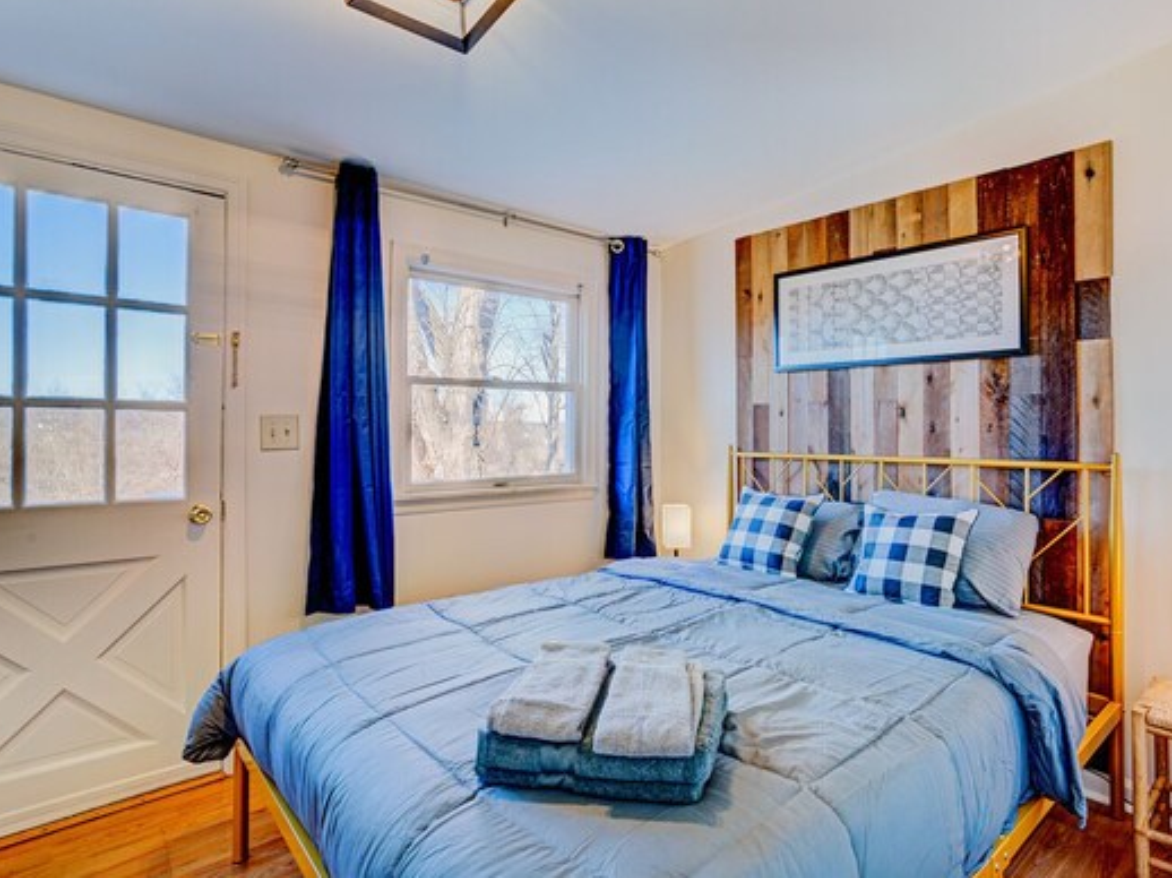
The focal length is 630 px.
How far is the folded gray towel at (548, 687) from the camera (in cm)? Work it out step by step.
Edge pixels: (487, 728), (608, 648)
Real size ≈ 26.4 cm
Size in pixels = sqrt((608 - 487)^2 + (728 - 648)^2) = 145 px
Distance from the camera = focal length * real size / size in pixels = 630 * 26.4 / 145 = 114.7 cm
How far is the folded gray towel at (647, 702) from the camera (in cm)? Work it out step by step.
Edge pixels: (598, 711), (702, 710)
Real size ≈ 18.5 cm
Size in pixels = sqrt((702 - 598)^2 + (711 - 710)^2) = 104 px
Distance from the camera = focal length * real size / size in pixels = 630 * 18.5 / 104 = 112.1 cm
